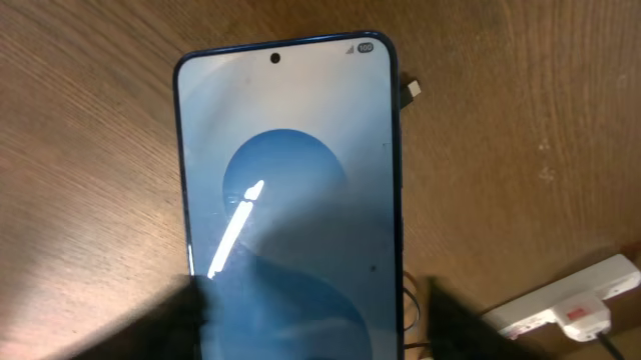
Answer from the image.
Measured along the approach axis, the fingertips are short of the phone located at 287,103 by 11 millimeters.
Before approaching the phone, the arm must first move 7 millimeters left and 54 millimeters up.
In the left-right direction, the white adapter block located at 611,278 is displaced from the claw by 335 millimeters right.
Along where the gripper points, the separation between its tips and the white adapter block located at 611,278 is 214 millimeters.
